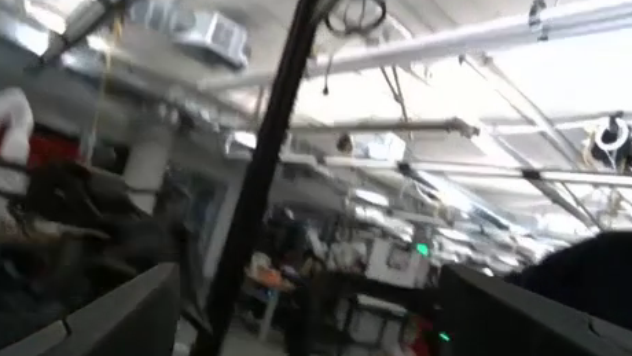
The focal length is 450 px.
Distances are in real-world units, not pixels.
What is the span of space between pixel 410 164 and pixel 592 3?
2967 millimetres

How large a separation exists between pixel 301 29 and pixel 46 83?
5.20 meters

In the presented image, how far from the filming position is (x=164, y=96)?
546.8 cm

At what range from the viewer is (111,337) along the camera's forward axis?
0.07 m

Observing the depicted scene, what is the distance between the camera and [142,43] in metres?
4.81

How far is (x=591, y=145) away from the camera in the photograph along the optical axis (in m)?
4.11

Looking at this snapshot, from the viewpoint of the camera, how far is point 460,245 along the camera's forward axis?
17.979ft

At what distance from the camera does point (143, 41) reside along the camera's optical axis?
4809mm

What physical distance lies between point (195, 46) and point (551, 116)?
3.37 meters

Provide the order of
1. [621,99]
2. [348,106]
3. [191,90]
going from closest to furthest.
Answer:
[621,99] < [348,106] < [191,90]

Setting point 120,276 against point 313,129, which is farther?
point 313,129

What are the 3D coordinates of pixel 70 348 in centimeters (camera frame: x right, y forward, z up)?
(-3.6, 6.0, -2.5)

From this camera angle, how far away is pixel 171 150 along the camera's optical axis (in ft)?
17.87

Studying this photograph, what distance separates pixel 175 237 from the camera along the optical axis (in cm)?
39.4

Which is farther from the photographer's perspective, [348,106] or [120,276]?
[348,106]

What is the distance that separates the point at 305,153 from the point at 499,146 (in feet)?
7.51

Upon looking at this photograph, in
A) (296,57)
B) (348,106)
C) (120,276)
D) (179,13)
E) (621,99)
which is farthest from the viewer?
(348,106)

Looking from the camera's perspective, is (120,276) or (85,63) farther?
(85,63)

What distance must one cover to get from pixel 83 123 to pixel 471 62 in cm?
420.5

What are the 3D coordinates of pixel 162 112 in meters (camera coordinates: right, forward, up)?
(-1.921, 5.457, 0.824)

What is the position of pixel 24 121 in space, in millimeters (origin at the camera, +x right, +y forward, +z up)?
(-1456, 2093, 285)

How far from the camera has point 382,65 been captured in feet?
11.82

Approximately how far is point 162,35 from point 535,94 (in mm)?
3429
